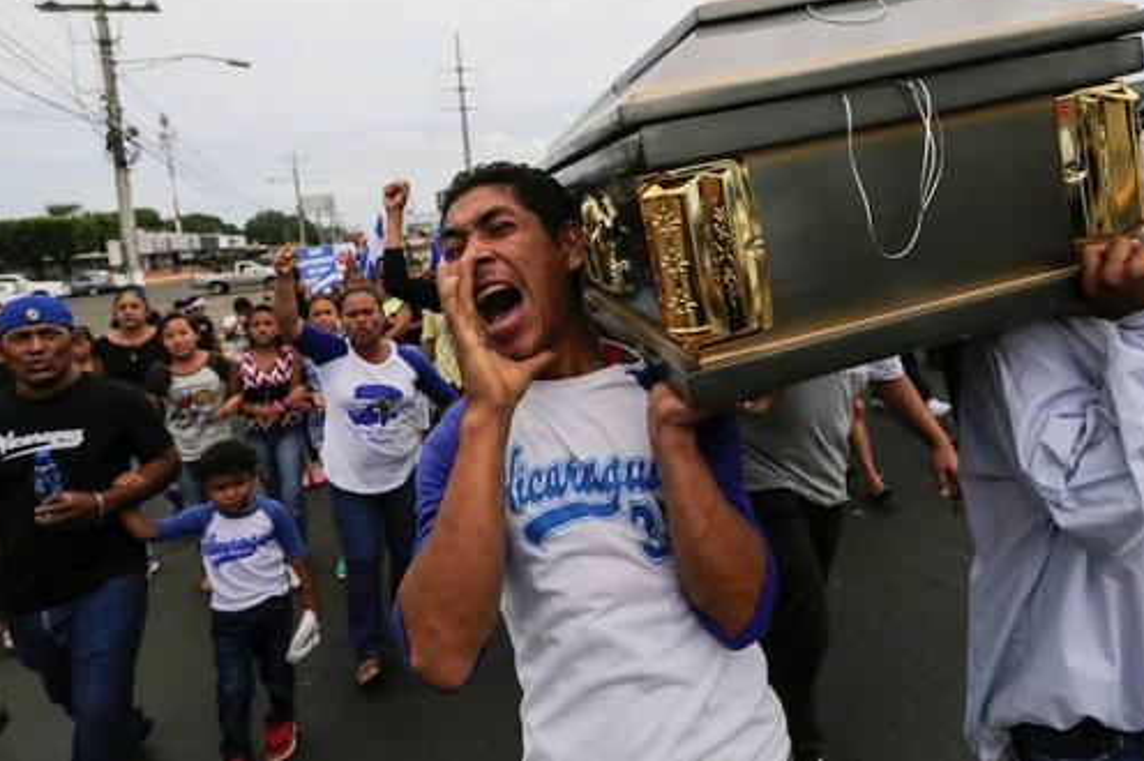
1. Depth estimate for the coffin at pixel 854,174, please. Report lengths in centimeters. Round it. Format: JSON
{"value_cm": 105}
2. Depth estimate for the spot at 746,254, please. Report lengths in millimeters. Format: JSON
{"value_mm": 1001}
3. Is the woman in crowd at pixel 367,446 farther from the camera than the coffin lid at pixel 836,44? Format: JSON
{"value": true}
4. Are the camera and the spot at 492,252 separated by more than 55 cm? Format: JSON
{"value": true}
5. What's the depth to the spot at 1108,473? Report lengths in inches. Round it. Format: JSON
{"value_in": 44}
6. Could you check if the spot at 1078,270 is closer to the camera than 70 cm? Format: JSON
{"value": false}
